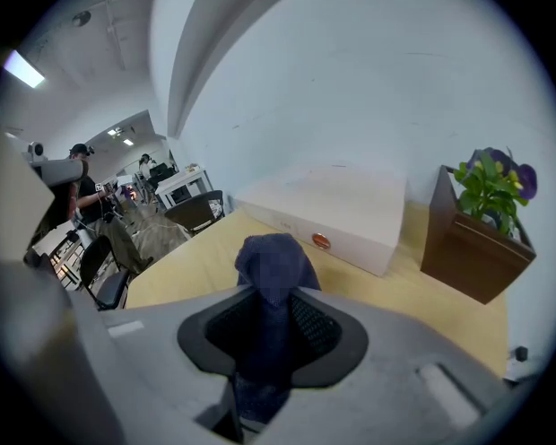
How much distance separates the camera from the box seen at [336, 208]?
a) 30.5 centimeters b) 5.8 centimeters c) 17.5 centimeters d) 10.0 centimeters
c)
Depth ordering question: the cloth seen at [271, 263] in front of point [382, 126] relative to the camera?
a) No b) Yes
b)
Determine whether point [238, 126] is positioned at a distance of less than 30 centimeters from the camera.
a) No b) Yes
a)
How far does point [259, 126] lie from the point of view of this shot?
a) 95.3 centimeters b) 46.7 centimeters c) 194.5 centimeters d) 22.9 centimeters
b)
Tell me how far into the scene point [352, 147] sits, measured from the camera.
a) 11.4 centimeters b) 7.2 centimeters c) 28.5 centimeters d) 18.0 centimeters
c)
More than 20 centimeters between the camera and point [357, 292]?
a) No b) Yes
a)
